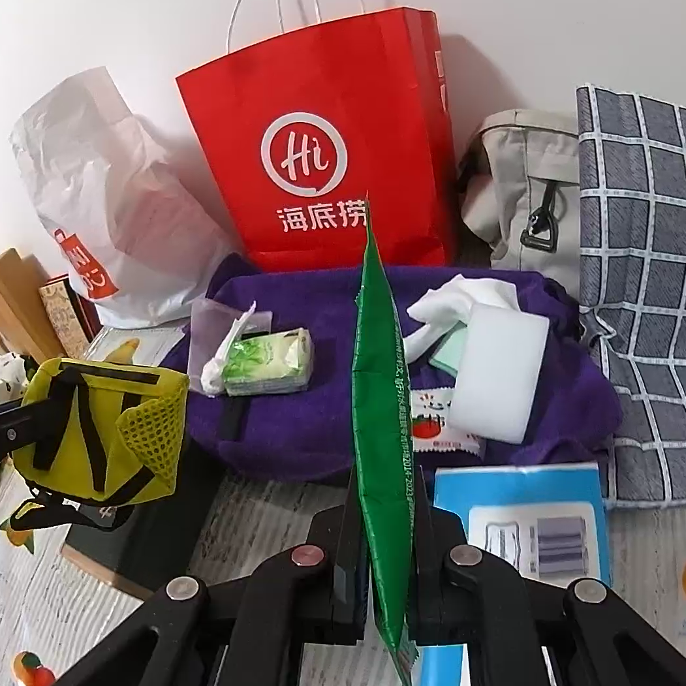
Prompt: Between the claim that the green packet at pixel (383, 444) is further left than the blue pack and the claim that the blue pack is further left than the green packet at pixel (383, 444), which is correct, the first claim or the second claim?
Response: the first claim

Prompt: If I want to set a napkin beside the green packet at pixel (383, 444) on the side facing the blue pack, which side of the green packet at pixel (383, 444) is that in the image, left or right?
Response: right

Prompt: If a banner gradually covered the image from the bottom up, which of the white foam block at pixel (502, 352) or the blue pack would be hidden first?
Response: the blue pack

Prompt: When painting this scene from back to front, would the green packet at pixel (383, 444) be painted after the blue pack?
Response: yes

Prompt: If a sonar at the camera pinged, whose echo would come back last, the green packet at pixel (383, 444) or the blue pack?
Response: the blue pack

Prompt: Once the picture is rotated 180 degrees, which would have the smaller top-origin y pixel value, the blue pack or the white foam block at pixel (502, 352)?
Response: the blue pack

